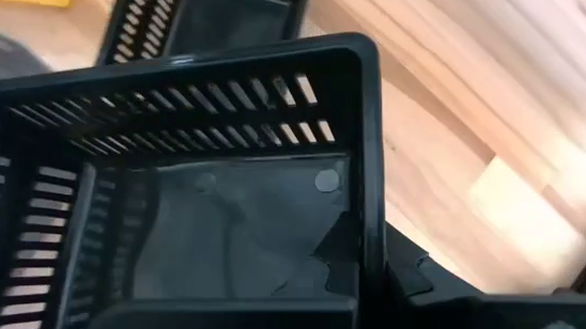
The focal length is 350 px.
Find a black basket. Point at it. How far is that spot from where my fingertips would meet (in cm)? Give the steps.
Where the fingertips would meet: pixel (361, 224), depth ≈ 10.9 cm
Black basket: pixel (186, 12), depth ≈ 27.5 cm
Ahead = object depth - fingertip depth = 27.5 - 10.9 = 16.6 cm
Right of the fingertips ≈ -12.3 cm
Down from the fingertips ≈ -14.0 cm
Straight-line distance = sqrt(ahead^2 + right^2 + down^2) = sqrt(16.6^2 + (-12.3)^2 + (-14.0)^2) = 25.0 cm
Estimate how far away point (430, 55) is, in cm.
30.6
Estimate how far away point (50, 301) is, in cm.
19.1
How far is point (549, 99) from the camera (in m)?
0.322
